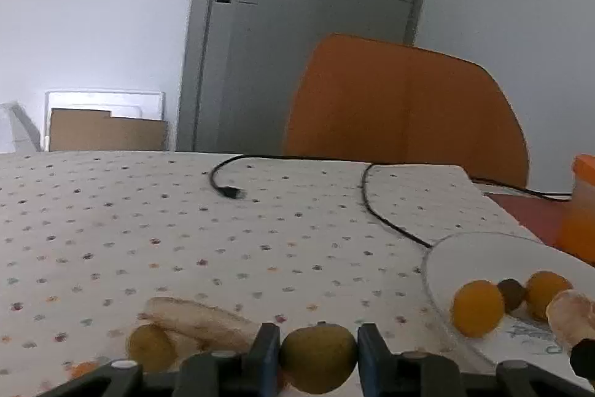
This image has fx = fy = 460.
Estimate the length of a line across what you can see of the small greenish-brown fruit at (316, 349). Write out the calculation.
Physical size ~ 2.2 cm
Edge pixels: (312, 326), (326, 392)
Size in pixels = sqrt((326 - 312)**2 + (392 - 326)**2) = 67 px
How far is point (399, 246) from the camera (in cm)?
41.7
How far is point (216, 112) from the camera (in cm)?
166.9
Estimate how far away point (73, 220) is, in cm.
35.2
